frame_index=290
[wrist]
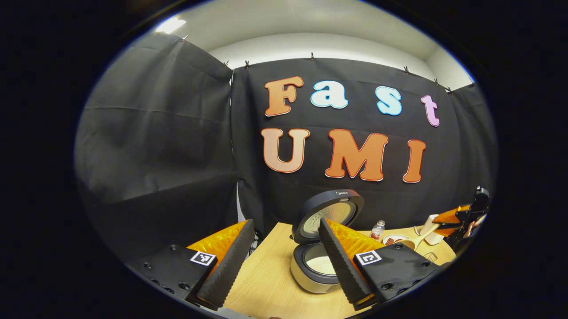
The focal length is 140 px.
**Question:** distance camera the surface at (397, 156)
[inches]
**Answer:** The depth is 26.0 inches.

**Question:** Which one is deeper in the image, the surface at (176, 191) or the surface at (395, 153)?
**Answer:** It would be the surface at (395, 153).

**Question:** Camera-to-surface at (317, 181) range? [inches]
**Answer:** Depth: 32.6 inches.

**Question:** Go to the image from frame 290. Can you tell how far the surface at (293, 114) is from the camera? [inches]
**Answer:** I'd estimate 33.1 inches.

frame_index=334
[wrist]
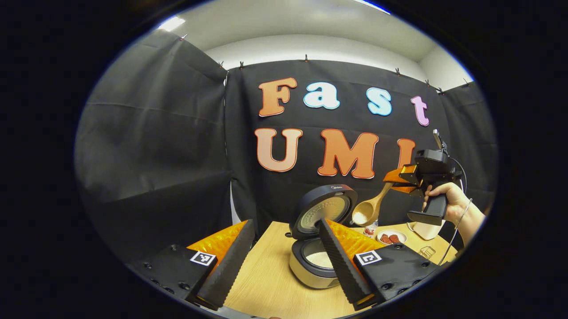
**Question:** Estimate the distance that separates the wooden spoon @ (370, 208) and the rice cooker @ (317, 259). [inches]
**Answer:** That's roughly 13.7 inches.

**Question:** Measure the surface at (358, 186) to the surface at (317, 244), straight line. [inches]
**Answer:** That's roughly 19.3 inches.

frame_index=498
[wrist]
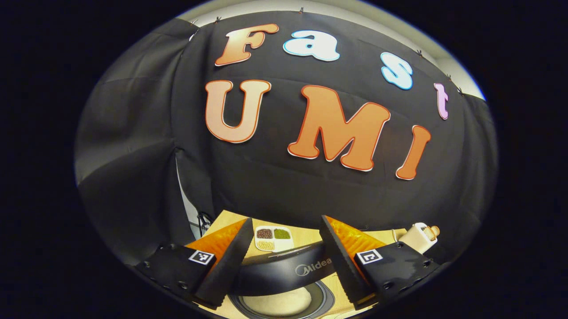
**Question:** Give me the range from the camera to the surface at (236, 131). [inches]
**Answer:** Estimated at 21.6 inches.

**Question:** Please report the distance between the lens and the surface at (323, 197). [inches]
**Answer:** Approximately 23.2 inches.

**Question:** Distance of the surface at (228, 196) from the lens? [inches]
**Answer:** I'd estimate 28.9 inches.

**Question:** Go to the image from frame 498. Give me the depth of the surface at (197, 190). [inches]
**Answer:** Approximately 29.7 inches.

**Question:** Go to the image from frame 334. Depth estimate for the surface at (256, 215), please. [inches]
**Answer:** 42.3 inches, roughly.

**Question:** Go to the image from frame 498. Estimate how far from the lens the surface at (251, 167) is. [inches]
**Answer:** I'd estimate 23.6 inches.

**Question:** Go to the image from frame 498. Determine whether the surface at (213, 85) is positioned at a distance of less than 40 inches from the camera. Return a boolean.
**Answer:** true

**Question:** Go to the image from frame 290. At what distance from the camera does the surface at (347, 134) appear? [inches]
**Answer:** It's 29.4 inches away.

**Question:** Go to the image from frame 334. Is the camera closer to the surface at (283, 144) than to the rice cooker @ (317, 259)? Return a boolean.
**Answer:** false

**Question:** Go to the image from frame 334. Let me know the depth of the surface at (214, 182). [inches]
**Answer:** Close to 31.7 inches.

